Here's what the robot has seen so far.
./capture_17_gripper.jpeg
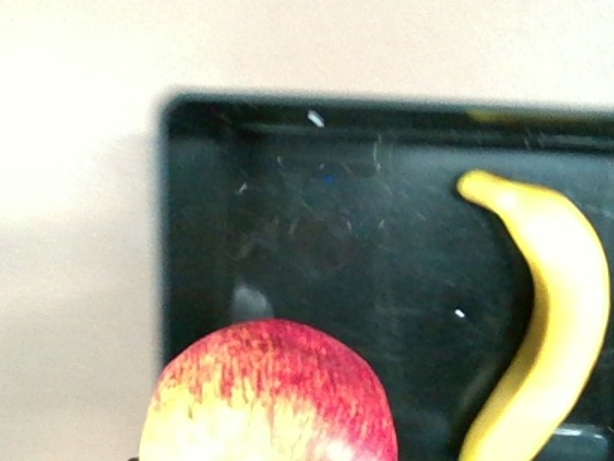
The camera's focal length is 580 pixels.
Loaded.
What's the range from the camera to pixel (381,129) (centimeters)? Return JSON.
{"answer_cm": 33.8}
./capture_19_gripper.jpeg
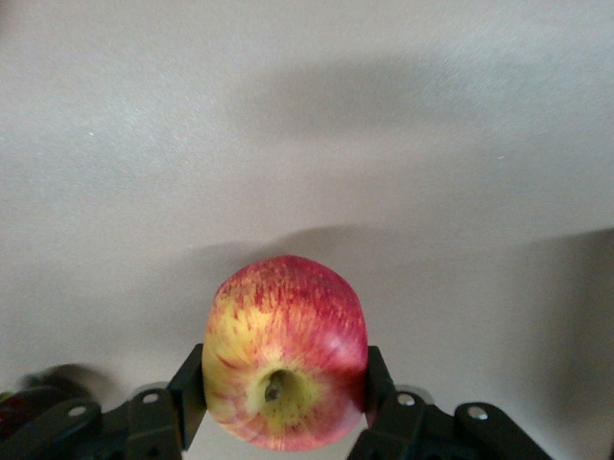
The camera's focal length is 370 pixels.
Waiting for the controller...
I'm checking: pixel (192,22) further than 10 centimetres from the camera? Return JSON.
{"answer": true}
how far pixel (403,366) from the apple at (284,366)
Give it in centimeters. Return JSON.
{"answer_cm": 13.0}
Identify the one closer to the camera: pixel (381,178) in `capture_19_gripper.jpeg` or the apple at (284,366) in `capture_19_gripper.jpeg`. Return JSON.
{"answer": "apple at (284,366) in `capture_19_gripper.jpeg`"}
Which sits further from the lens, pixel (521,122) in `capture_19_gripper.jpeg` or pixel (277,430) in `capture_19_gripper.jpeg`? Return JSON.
{"answer": "pixel (521,122) in `capture_19_gripper.jpeg`"}
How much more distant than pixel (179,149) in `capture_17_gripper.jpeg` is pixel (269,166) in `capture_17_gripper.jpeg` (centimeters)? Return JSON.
{"answer_cm": 7.3}
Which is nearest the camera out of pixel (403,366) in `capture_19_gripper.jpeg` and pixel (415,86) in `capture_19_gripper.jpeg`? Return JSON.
{"answer": "pixel (415,86) in `capture_19_gripper.jpeg`"}
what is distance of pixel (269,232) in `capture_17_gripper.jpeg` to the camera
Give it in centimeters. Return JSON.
{"answer_cm": 35.5}
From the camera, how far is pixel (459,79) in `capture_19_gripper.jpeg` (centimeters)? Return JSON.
{"answer_cm": 18.4}
